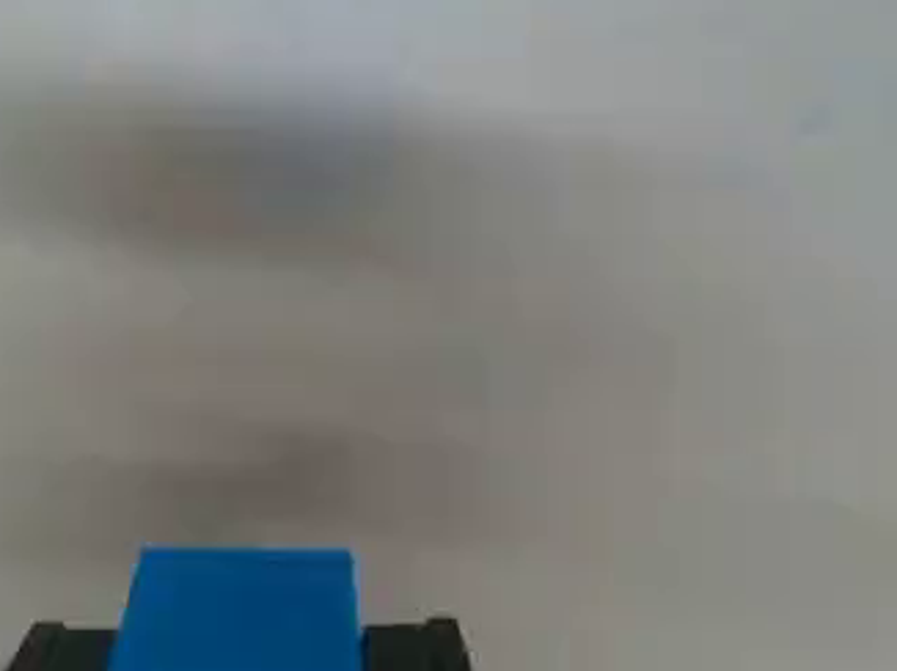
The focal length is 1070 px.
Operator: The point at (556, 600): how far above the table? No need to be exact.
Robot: 0 cm.
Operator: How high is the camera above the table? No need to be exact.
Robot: 26 cm.
